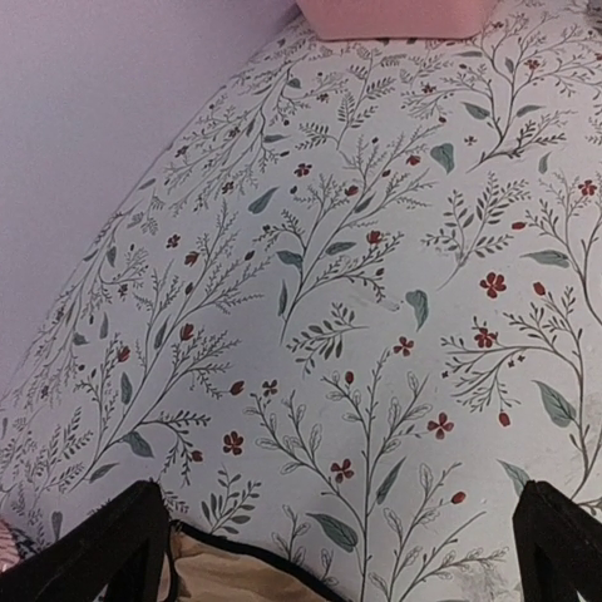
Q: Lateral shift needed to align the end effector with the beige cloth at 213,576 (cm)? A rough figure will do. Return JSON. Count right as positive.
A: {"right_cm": -8}
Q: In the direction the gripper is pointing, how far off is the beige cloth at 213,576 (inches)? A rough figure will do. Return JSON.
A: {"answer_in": 2}
